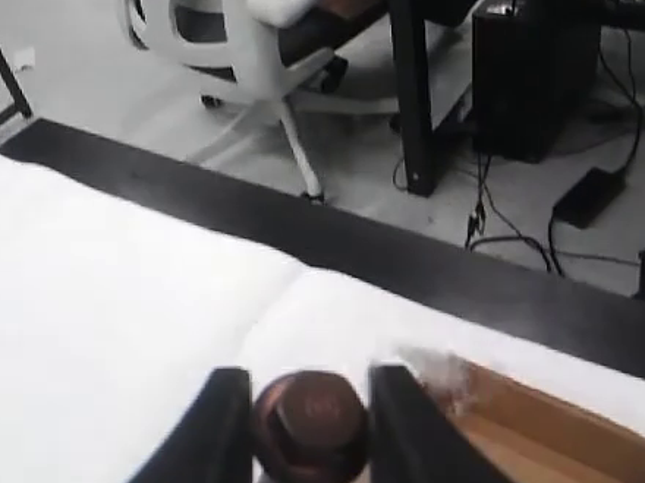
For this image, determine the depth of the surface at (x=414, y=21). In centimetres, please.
137.0 cm
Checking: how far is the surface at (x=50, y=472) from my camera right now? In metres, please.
0.469 m
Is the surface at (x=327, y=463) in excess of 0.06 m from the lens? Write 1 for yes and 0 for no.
1
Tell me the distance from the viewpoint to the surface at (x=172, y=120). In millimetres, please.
2088 mm
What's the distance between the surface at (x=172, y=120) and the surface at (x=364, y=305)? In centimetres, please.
167.9 cm
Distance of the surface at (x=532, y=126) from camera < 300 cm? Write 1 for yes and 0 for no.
1
